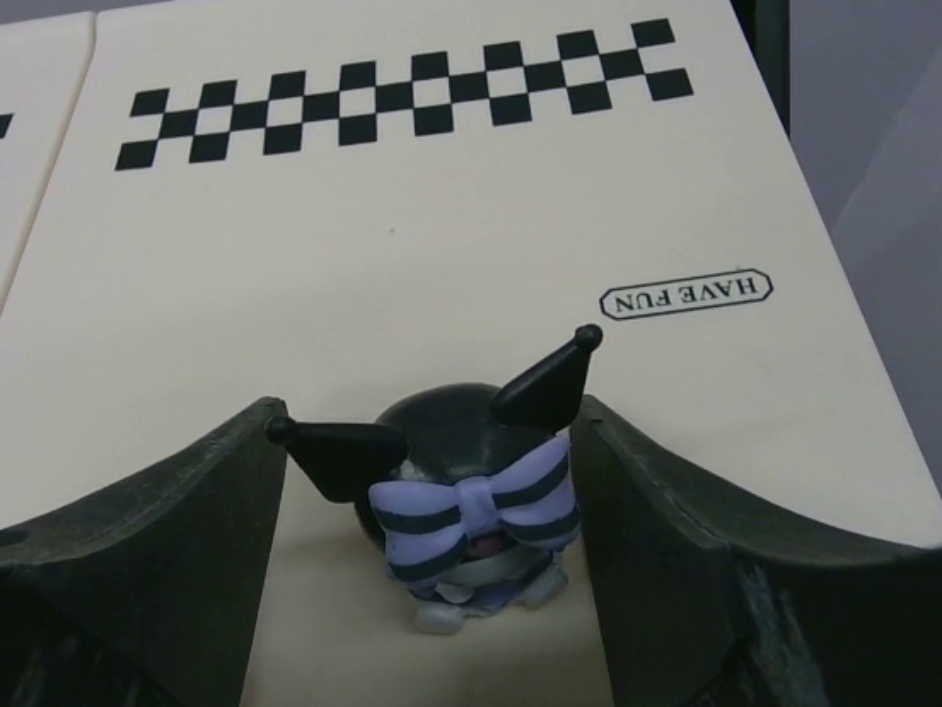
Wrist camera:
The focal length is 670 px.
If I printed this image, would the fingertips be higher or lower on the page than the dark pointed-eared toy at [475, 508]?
higher
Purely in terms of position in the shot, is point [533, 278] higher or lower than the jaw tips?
higher
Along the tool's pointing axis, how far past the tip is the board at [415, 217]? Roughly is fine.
approx. 7 centimetres
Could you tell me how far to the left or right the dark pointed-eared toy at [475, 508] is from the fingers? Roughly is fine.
1 centimetre to the right
